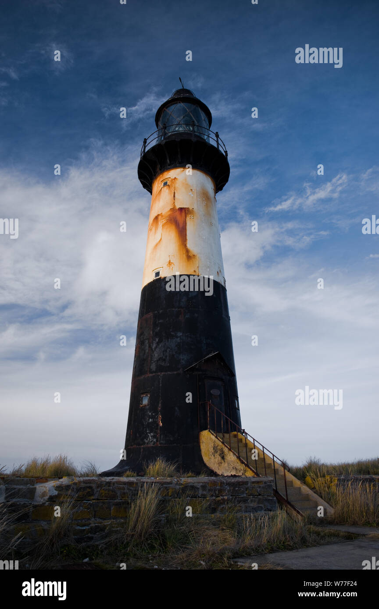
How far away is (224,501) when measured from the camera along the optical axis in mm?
7465

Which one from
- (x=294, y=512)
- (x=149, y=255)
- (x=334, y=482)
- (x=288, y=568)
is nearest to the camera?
(x=288, y=568)

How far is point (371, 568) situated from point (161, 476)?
4.26m

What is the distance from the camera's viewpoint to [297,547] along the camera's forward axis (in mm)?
6203

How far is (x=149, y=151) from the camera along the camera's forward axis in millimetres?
15922

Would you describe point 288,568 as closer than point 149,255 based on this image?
Yes

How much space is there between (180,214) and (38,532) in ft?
38.1

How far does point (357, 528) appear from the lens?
304 inches

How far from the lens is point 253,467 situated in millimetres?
10297

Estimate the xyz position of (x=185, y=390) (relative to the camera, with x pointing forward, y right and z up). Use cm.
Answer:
(1188, -12, -278)

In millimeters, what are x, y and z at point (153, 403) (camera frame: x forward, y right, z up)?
(12039, -1174, -3264)

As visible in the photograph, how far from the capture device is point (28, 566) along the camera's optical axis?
478 centimetres

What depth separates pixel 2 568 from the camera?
456 cm

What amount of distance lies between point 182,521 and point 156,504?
586mm

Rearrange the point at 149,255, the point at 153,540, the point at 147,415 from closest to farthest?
the point at 153,540
the point at 147,415
the point at 149,255

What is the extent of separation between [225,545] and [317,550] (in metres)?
1.54

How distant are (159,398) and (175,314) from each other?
2.98 m

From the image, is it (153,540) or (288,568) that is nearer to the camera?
(288,568)

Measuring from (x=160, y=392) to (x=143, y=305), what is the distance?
3.73 meters

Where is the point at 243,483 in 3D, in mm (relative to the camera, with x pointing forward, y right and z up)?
(7777, 1140, -3803)

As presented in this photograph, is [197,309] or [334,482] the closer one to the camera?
[334,482]

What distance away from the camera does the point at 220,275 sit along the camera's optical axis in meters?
14.7

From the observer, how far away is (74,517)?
5.79m
